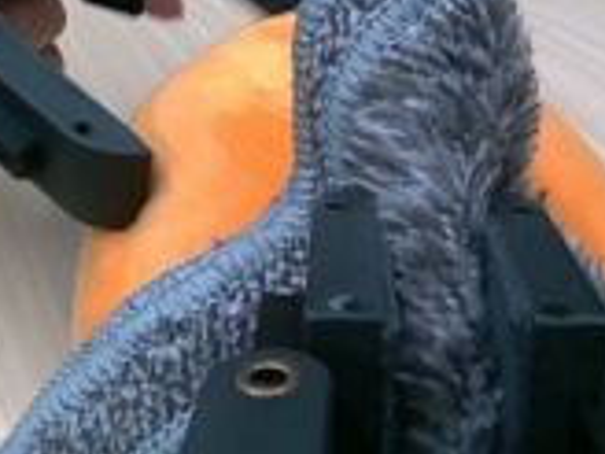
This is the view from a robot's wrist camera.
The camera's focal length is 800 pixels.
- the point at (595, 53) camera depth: 14.1 inches
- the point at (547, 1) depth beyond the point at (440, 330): 12.2 inches
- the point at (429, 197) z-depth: 3.6 inches
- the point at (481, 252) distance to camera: 3.5 inches
